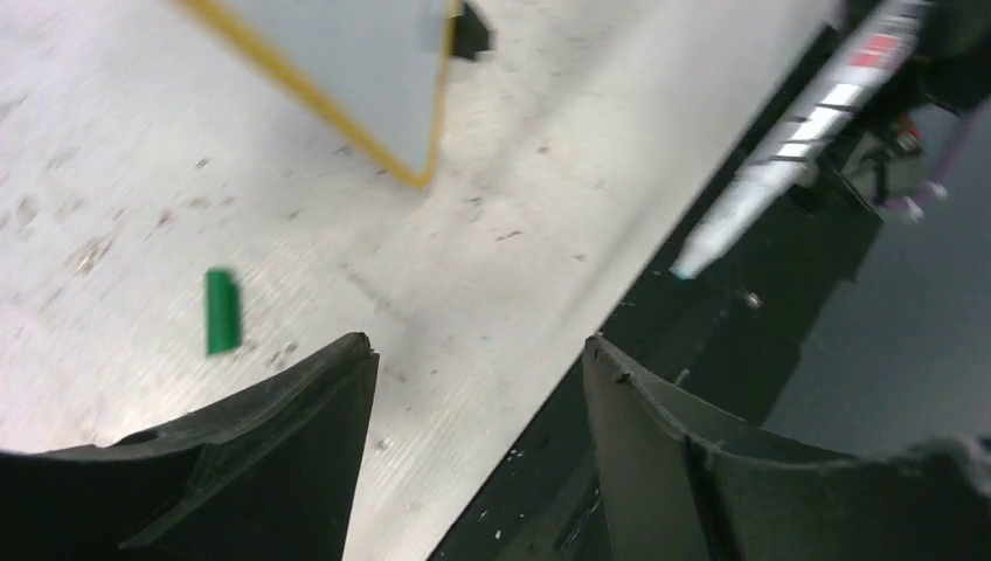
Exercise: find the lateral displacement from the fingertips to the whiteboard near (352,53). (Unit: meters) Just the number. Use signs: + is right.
-0.048
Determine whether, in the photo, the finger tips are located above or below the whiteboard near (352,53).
below
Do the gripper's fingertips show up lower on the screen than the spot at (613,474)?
no
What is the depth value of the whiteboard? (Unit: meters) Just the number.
0.186
